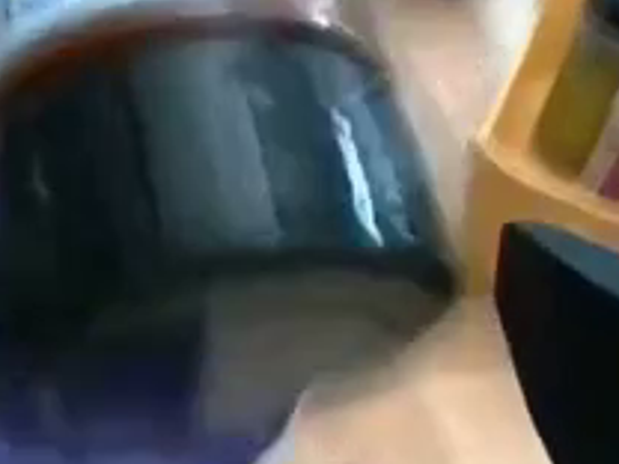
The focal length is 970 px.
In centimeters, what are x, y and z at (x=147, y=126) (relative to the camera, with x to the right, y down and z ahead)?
(-1.3, -0.8, 7.6)

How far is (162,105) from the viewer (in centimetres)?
7.7

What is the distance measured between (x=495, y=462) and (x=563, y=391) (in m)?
0.31

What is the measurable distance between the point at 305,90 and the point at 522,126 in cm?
46.5

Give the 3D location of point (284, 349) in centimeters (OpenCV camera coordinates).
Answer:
(-0.3, 1.0, 8.6)

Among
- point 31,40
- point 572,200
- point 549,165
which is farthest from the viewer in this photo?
point 549,165

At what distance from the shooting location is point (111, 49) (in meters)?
0.08

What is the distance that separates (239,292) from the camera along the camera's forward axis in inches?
2.96

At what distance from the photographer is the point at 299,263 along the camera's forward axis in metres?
0.07

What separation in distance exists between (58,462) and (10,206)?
0.21 m

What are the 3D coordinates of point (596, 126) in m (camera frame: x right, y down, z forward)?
(0.136, -0.053, 0.493)

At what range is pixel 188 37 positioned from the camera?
7.9 cm

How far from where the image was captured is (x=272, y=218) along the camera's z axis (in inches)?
2.96

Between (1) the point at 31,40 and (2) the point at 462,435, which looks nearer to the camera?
(1) the point at 31,40

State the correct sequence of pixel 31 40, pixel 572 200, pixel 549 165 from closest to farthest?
pixel 31 40 → pixel 572 200 → pixel 549 165

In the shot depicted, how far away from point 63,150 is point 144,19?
0.042 ft

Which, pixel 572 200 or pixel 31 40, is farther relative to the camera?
pixel 572 200

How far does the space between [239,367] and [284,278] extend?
16 mm

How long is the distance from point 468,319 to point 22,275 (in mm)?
382

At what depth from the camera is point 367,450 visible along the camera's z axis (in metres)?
0.39

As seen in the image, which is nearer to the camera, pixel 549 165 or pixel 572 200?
pixel 572 200

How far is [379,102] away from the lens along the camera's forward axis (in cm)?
8.7

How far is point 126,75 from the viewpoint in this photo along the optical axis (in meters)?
0.08
